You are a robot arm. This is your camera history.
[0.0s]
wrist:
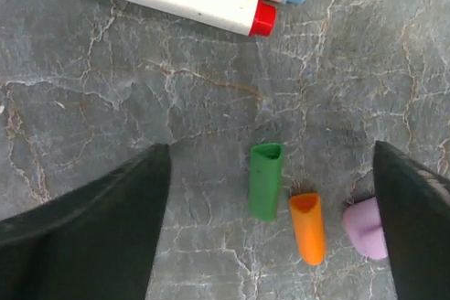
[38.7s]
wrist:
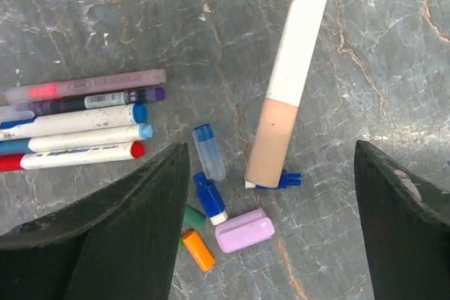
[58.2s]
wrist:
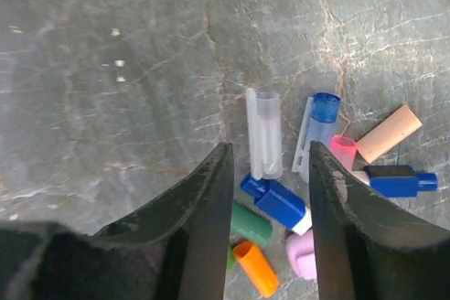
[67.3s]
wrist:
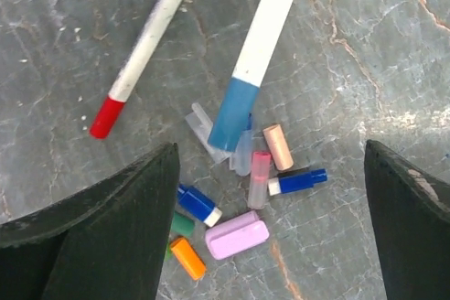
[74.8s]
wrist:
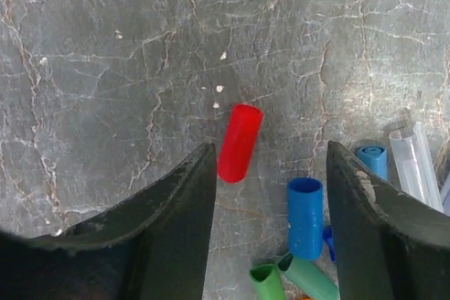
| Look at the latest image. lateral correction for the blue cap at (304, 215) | right |
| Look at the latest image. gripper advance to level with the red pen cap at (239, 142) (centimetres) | 0.8 |
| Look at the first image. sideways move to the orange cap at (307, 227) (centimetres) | right by 1.5 |
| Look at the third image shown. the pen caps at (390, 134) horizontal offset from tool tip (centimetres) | right by 5.4 |
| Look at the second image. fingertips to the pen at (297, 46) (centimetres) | 4.0 |
